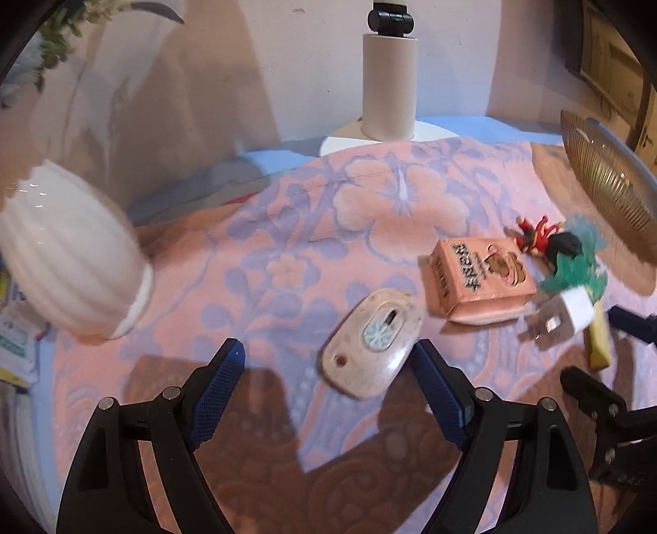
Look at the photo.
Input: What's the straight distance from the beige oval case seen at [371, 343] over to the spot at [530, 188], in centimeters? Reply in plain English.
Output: The distance from the beige oval case seen at [371, 343] to the spot at [530, 188] is 21.3 cm.
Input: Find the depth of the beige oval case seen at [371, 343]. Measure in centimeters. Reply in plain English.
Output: The beige oval case seen at [371, 343] is at a depth of 11.7 cm.
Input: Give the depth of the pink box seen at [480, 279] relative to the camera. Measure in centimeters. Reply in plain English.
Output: Measured from the camera, the pink box seen at [480, 279] is 11.0 cm away.
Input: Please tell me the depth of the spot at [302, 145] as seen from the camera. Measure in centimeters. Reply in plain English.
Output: The spot at [302, 145] lies at roughly 25.1 cm from the camera.
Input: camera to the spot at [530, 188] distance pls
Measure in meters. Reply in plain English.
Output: In camera coordinates, the spot at [530, 188] has a depth of 0.170 m.
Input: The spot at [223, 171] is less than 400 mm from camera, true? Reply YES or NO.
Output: YES
